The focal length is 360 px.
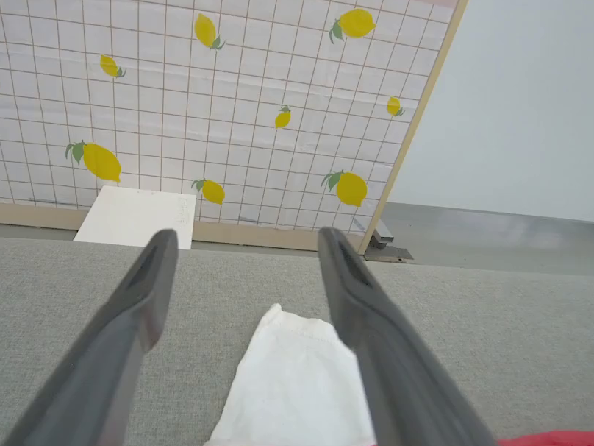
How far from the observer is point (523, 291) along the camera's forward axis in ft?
1.41

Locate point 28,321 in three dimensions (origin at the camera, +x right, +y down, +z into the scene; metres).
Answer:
(-0.199, 0.075, 0.236)

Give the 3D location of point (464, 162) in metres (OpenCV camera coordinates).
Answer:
(0.491, -0.183, 1.157)

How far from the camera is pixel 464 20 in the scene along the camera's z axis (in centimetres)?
91.1

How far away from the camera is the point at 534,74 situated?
3.416ft

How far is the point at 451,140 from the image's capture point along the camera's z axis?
3.623ft

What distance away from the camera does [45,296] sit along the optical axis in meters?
0.26

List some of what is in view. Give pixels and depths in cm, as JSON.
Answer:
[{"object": "lemon-print panel", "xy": [130, 73], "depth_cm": 65.2}, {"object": "white box", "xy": [135, 217], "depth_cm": 71.7}]

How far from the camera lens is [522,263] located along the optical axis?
3.876ft

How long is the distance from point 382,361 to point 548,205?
150.0cm

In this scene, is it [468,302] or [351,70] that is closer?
[468,302]

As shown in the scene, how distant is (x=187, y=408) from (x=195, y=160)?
2.116ft

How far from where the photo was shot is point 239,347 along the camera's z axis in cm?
26.6

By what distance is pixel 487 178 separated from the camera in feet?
3.98

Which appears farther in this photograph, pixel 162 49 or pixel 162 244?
pixel 162 49

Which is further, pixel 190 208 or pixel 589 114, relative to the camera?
pixel 589 114

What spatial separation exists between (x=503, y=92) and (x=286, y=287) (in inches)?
39.19

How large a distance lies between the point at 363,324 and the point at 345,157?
0.80m
